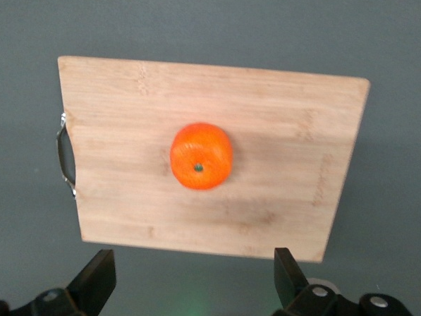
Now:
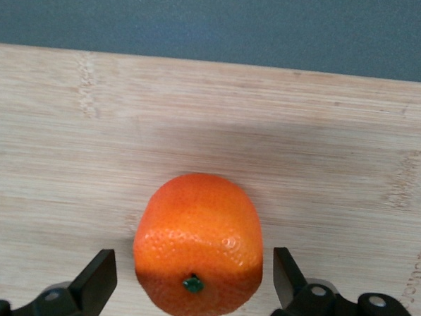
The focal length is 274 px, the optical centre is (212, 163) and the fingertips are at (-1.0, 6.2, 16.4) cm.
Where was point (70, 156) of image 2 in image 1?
[131, 116]
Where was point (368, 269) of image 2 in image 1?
[294, 177]
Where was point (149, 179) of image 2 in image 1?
[173, 127]
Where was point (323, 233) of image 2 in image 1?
[267, 156]
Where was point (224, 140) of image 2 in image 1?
[213, 105]
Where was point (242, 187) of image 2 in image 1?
[223, 130]
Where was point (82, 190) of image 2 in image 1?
[136, 135]
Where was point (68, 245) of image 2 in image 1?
[126, 170]
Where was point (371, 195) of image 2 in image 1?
[291, 133]
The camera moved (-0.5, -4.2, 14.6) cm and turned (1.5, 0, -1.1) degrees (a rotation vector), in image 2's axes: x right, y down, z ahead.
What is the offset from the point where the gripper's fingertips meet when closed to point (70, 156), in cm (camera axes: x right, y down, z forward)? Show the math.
Match in image 1: (131, 116)
Lens distortion: small
Corrected for the turn = (131, 116) rotated by (-1.5, 0, 1.1) degrees = (132, 122)
Parallax in x = 132 - 70 = 62 px
Pixels from centre = 132 - 212 = -80 px
Depth = (focal length * move right - pixels from centre * move ahead) / parallax = (274 * (-0.5) - (-80) * 14.6) / 62 = (-137 - (-1168)) / 62 = 1031 / 62 = 16.6 cm
Right of the camera = (x - centre x) * depth / focal length = (70 - 212) * 16.6 / 274 = -8.6 cm
Down from the camera = (y - centre y) * depth / focal length = (156 - 163) * 16.6 / 274 = -0.4 cm
Offset = (right, down, depth) - fingertips = (-8.6, -0.4, 16.6) - (-1.0, 6.2, 16.4) = (-7.6, -6.6, 0.2) cm
Between the fingers? no
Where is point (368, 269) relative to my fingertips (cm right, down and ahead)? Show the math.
Match in image 1: (294, 177)
Lens distortion: small
Corrected for the turn = (294, 177) rotated by (-1.5, 0, 1.1) degrees = (294, 186)
Parallax in y = 186 - 269 = -83 px
Pixels from centre = 186 - 163 = 23 px
Depth = (focal length * move down - pixels from centre * move ahead) / parallax = (274 * (-4.2) - 23 * 14.6) / (-83) = (-1150.8 - 335.8) / (-83) = -1486.6 / (-83) = 17.9 cm
Right of the camera = (x - centre x) * depth / focal length = (368 - 212) * 17.9 / 274 = 10.2 cm
Down from the camera = (y - centre y) * depth / focal length = (269 - 163) * 17.9 / 274 = 6.9 cm
Offset = (right, down, depth) - fingertips = (10.2, 6.9, 17.9) - (-1.0, 6.2, 16.4) = (11.2, 0.7, 1.5) cm
Between the fingers? no
